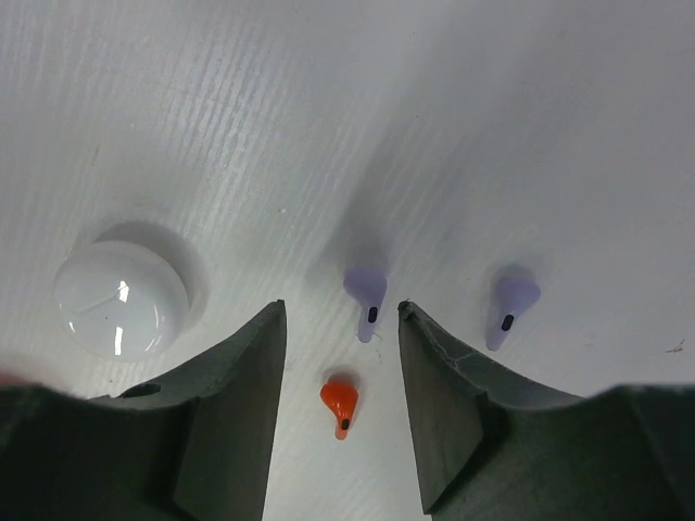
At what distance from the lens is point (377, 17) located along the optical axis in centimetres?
12.9

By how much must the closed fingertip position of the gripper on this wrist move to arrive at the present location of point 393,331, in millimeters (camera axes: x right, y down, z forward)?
(21, 12, 24)

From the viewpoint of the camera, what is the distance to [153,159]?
14.9 cm

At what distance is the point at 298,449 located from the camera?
0.664 feet

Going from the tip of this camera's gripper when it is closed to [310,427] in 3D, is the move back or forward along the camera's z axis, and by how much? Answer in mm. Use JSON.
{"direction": "forward", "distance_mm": 47}

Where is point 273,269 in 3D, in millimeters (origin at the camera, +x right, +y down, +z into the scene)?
(-29, 3, 165)

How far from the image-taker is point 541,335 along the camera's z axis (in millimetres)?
171

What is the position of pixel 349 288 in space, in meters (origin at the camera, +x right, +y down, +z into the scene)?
(0.001, 0.010, 0.162)

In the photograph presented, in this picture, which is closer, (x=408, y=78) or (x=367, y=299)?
(x=408, y=78)

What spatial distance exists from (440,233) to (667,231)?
0.267 feet

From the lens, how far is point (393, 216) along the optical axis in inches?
6.06

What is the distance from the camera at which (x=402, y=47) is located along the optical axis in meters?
0.13

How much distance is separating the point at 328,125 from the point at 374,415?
127 millimetres

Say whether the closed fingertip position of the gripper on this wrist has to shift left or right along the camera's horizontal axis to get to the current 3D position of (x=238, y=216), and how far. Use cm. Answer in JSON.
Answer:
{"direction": "left", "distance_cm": 3.8}

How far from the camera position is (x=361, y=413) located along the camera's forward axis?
0.19 metres

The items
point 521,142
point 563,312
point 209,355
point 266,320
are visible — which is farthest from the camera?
point 563,312

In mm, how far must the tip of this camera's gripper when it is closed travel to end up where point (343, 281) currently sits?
17

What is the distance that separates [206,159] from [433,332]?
0.10 m

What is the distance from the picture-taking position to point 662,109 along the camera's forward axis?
135mm

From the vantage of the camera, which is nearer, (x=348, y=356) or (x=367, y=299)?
(x=367, y=299)

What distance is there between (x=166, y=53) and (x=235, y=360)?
0.343 feet

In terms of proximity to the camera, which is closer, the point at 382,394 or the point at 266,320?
the point at 266,320

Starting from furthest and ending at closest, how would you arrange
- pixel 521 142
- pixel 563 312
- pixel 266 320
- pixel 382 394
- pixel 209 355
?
pixel 382 394 → pixel 563 312 → pixel 521 142 → pixel 266 320 → pixel 209 355

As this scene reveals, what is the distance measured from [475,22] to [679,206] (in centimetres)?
9.7

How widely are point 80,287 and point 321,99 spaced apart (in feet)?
0.35

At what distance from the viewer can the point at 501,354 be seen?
175 millimetres

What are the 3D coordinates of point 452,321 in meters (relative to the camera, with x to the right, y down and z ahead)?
(0.042, 0.024, 0.170)
